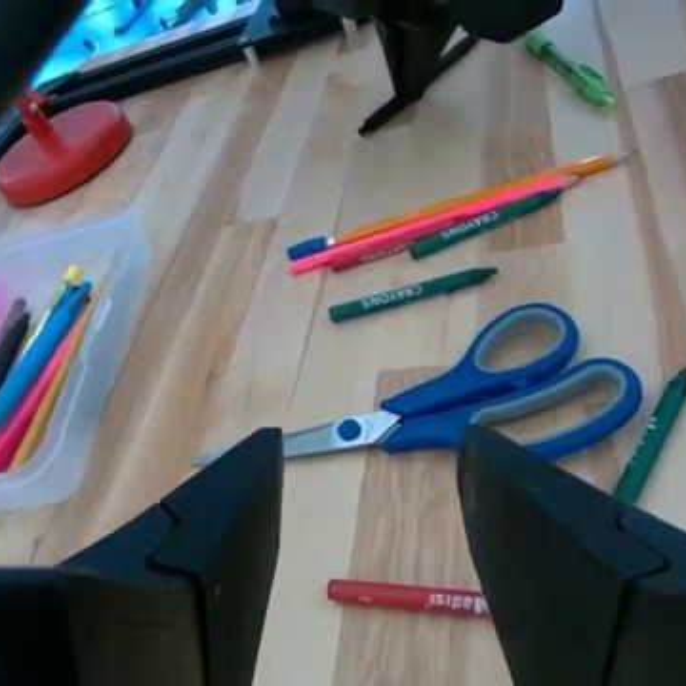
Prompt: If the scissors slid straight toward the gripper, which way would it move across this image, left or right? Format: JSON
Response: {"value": "left"}

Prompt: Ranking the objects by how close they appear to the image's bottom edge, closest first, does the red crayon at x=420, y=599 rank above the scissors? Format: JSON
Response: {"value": "yes"}

